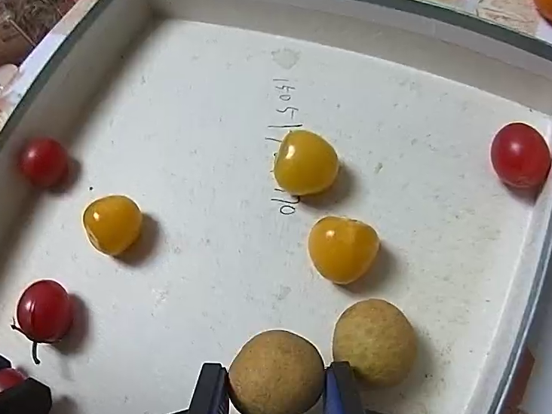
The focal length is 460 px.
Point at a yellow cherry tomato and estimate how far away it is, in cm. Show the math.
Pixel: (345, 245)
Endpoints: (308, 239), (373, 260)
Span in pixels = sqrt((373 - 308)^2 + (260 - 239)^2) = 68 px
Real span: about 2.1 cm
Depth = focal length * real span / span in pixels = 460 * 2.1 / 68 = 14.2 cm
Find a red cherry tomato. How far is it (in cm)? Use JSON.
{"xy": [520, 156], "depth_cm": 13.8}
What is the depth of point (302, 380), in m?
0.112
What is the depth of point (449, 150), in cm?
16.2
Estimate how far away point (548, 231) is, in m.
0.117
